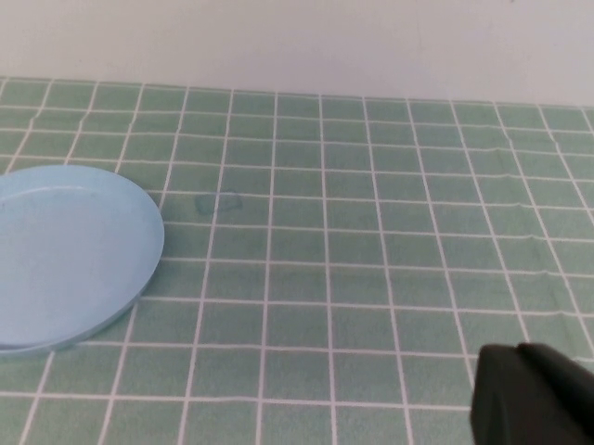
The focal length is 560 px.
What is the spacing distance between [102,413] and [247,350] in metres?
0.101

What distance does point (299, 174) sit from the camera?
20.89 inches

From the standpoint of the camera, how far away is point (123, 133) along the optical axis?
0.559 metres

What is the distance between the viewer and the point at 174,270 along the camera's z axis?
443 millimetres

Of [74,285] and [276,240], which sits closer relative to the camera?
[74,285]

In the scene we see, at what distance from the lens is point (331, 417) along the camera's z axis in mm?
365

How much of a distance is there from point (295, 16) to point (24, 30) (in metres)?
0.275

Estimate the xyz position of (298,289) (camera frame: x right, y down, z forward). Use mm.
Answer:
(7, 47, 436)

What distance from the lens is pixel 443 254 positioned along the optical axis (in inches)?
18.48

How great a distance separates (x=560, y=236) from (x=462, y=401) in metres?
0.196

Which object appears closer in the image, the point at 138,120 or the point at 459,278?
the point at 459,278

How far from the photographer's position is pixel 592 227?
0.500 m

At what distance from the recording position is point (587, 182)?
544 mm

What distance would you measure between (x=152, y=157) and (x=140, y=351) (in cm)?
21.4

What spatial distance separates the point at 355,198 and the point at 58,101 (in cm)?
32.8

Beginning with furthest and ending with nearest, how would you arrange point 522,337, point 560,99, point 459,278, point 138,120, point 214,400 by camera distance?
1. point 560,99
2. point 138,120
3. point 459,278
4. point 522,337
5. point 214,400

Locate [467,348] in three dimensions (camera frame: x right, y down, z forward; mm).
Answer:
(128, 85, 407)

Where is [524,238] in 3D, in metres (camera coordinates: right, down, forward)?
(0.203, 0.007, 0.487)

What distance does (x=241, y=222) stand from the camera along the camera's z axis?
483mm

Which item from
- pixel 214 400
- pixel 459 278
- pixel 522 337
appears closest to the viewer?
pixel 214 400

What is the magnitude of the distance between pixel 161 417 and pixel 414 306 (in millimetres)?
201

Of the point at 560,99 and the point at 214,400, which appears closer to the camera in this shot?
the point at 214,400

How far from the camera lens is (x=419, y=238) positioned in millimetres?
481
